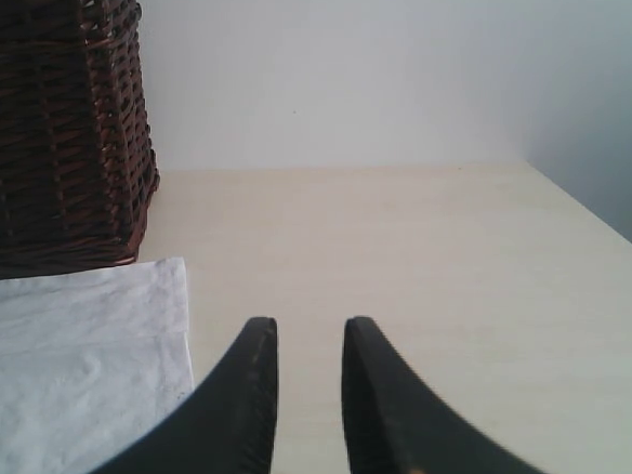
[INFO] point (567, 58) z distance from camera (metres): 0.662
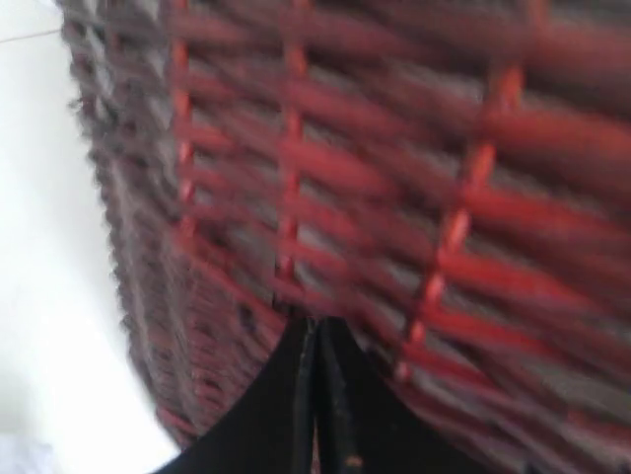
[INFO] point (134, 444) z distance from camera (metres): 0.308
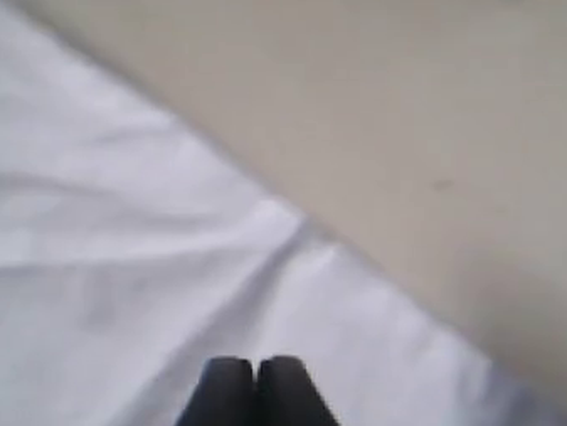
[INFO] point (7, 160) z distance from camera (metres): 0.173
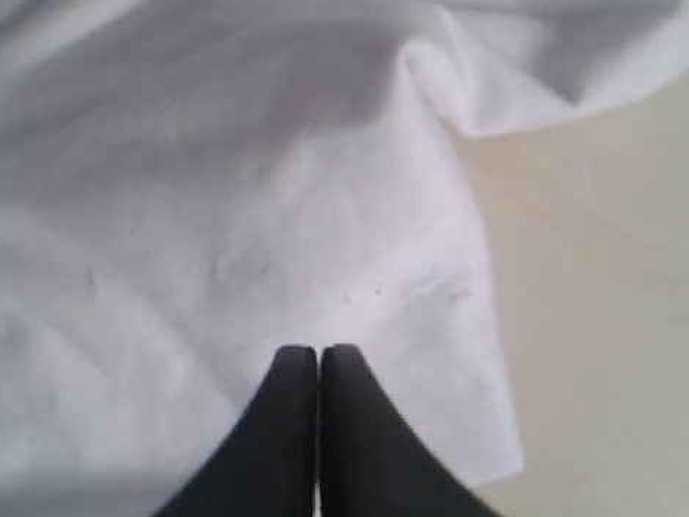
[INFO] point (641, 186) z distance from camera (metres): 0.209
